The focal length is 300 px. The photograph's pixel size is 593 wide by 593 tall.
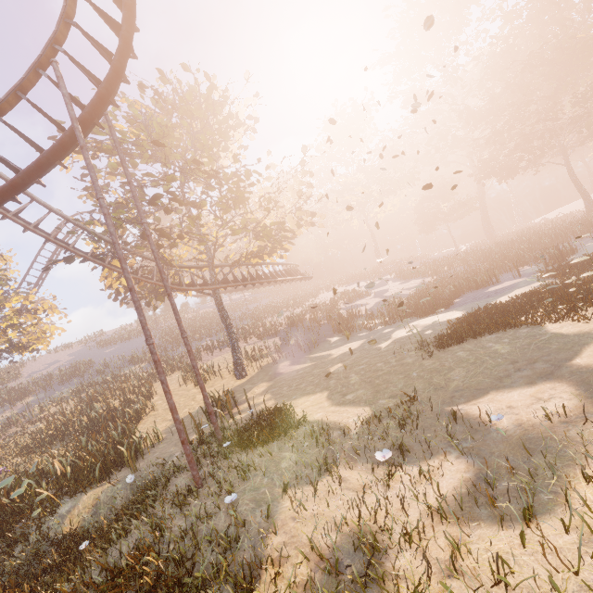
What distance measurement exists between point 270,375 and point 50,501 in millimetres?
11235

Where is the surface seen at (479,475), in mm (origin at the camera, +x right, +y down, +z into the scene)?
(3127, 3064, 5066)

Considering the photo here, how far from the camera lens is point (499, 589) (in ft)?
10.5

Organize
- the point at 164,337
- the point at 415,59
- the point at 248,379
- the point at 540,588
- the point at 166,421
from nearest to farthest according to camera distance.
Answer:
1. the point at 540,588
2. the point at 166,421
3. the point at 248,379
4. the point at 164,337
5. the point at 415,59

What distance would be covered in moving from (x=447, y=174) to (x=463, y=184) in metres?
12.9

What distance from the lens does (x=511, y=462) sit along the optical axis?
5090mm

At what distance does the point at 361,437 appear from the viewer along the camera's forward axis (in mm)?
7277

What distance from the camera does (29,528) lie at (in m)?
8.84

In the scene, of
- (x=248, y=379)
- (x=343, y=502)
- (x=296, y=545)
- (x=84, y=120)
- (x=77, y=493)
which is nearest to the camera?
(x=296, y=545)

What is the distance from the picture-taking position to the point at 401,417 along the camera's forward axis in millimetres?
7633

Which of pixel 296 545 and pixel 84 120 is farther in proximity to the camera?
pixel 84 120

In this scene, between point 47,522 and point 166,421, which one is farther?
point 166,421

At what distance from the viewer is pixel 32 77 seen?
7.90 meters

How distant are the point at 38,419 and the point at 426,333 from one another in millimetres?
31213

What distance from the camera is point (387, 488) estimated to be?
5.54m

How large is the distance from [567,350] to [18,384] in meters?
56.2

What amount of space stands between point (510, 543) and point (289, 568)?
298 centimetres

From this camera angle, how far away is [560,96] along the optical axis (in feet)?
121

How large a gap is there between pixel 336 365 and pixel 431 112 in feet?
151

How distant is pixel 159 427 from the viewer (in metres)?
16.0

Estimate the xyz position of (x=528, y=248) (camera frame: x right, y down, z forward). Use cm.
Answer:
(2303, -474, 2942)

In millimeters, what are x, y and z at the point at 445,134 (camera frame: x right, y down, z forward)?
(21113, -22954, 42094)

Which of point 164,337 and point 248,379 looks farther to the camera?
point 164,337
